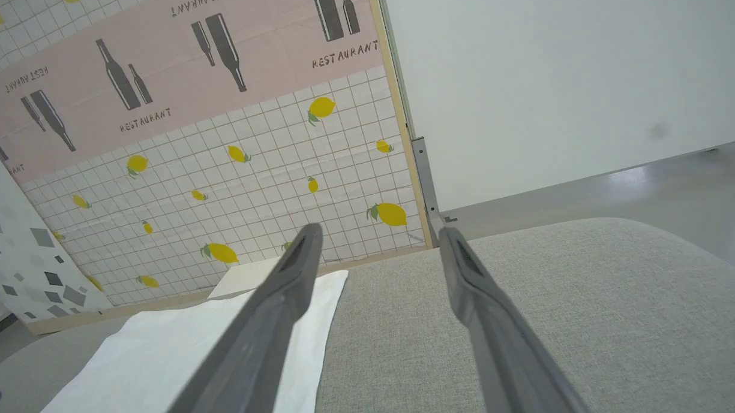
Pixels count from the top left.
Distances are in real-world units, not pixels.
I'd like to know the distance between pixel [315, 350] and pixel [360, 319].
5.6 centimetres

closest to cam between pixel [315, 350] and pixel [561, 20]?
pixel [315, 350]

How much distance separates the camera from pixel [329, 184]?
88.1 centimetres

